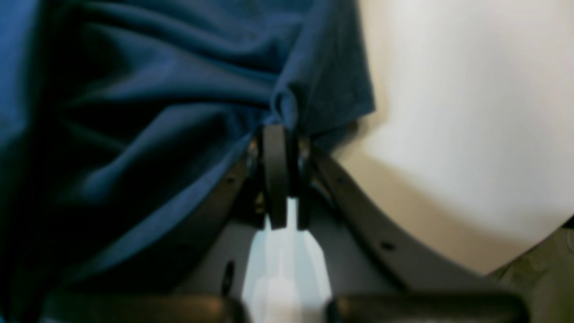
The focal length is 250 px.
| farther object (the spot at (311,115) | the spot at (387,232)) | spot at (311,115) |
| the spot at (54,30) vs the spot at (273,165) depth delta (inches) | 1.5 |
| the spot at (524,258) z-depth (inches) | 5.8 |
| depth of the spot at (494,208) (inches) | 5.9 |
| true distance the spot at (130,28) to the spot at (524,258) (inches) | 10.8 |
